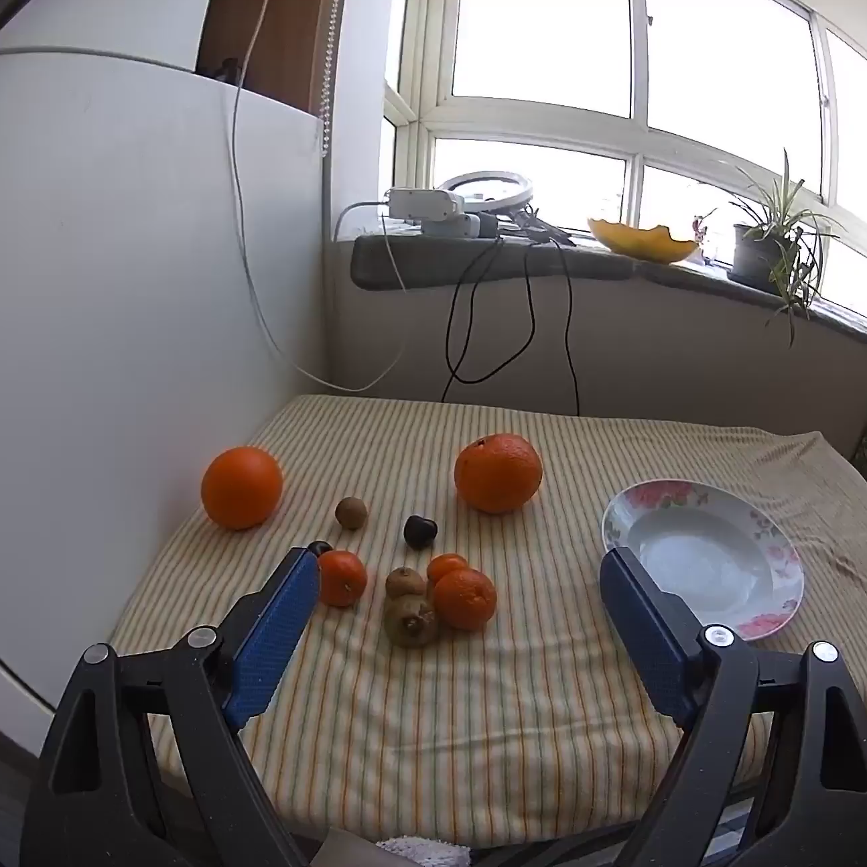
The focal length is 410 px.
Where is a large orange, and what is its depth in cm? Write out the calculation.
Pixel: (500, 469)
Edges: (457, 489), (539, 457)
Apparent span = sqrt((539 - 457)^2 + (489 - 457)^2) = 88 px
Real span: about 7.0 cm
Distance from the camera = focal length * real span / apparent span = 410 * 7.0 / 88 = 32.6 cm
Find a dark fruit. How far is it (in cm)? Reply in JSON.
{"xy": [418, 532], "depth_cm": 29.6}
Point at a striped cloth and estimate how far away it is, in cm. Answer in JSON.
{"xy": [526, 729], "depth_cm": 17.8}
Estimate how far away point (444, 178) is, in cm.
113.7
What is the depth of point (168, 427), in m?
0.279
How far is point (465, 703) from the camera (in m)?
0.193
